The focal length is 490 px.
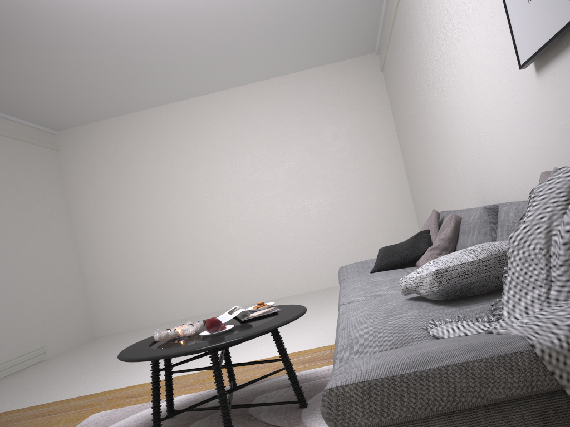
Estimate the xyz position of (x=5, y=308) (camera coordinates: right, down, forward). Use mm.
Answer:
(-3467, 1093, 5711)

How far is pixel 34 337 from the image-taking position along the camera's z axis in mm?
6091

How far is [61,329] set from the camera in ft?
21.9

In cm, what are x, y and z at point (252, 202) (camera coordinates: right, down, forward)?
(-77, -17, 732)

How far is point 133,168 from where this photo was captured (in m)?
7.49

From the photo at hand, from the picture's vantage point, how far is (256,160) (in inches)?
289

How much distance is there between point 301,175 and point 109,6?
3.56 metres

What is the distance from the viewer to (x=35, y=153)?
275 inches

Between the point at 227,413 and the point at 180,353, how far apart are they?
1.10ft

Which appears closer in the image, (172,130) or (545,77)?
(545,77)

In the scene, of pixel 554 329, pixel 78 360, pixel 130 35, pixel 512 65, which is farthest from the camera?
pixel 78 360

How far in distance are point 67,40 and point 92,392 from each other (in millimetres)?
3371

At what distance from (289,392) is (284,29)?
443 centimetres

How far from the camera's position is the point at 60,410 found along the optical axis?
3354mm

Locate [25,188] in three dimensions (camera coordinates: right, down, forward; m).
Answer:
(-3.73, -0.35, 6.58)

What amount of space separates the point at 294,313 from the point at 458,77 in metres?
2.21

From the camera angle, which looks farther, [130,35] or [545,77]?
[130,35]

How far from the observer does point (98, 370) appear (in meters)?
4.62

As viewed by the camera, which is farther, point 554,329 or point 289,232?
point 289,232

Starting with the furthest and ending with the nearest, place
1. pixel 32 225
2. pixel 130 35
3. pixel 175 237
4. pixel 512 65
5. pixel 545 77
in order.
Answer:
pixel 175 237 → pixel 32 225 → pixel 130 35 → pixel 512 65 → pixel 545 77

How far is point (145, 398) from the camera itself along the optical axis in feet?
10.4

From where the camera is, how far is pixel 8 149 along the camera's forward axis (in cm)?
640

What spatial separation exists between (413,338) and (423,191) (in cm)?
485
